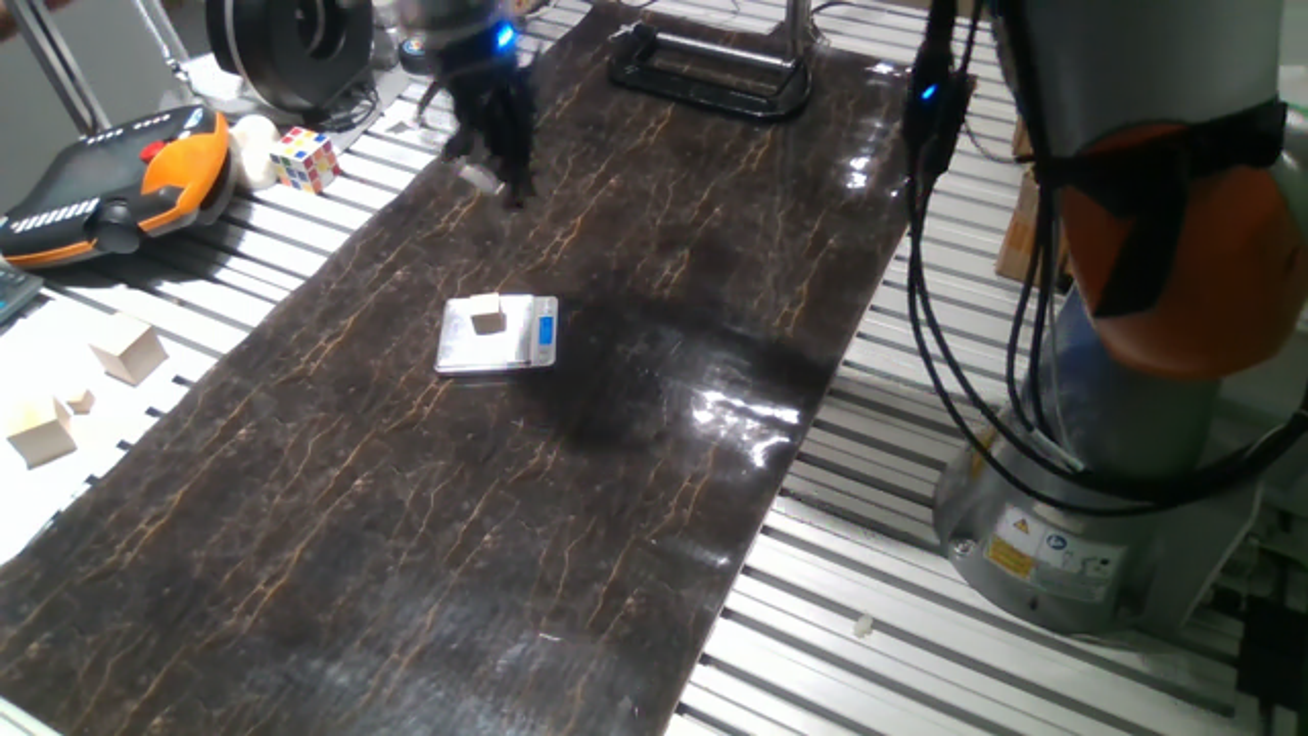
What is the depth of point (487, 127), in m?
0.778
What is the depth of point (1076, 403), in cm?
67.0
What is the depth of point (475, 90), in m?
0.738
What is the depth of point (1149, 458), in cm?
65.1
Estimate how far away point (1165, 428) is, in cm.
65.1
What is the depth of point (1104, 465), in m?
0.658
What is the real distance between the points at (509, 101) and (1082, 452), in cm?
52.5
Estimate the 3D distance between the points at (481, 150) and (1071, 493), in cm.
54.2
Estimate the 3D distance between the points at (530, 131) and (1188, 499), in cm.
60.2
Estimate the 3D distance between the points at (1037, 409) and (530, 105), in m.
0.492
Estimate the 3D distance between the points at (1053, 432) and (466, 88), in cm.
51.1
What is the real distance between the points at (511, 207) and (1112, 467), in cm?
52.8
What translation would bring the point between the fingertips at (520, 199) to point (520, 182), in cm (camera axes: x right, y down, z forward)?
0.0, -1.5, 0.0
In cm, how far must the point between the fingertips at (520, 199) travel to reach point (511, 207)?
2.5
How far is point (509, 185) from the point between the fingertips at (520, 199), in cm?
3.8
